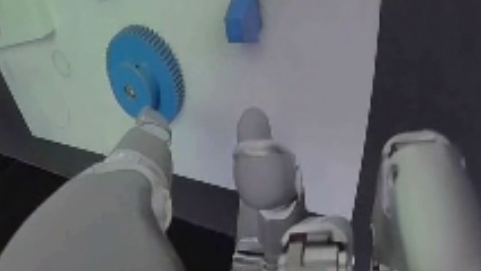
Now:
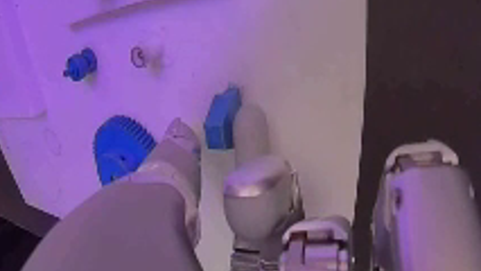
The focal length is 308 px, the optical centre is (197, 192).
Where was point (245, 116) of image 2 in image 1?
[263, 16]
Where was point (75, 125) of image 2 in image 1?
[86, 41]
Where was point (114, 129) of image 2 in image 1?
[127, 39]
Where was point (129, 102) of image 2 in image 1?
[144, 10]
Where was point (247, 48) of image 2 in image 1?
out of view
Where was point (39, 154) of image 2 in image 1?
[46, 79]
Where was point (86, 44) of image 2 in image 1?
out of view
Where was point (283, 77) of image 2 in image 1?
out of view
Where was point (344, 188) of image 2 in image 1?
[361, 89]
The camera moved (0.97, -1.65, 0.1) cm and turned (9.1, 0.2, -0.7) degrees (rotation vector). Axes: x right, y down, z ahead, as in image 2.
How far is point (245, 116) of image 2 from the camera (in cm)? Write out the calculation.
In image 1: (263, 16)
Lens distortion: too large to triangulate
Depth ≈ 13.2 cm
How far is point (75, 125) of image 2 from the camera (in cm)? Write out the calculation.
In image 1: (86, 41)
Lens distortion: too large to triangulate
Depth ≈ 22.9 cm
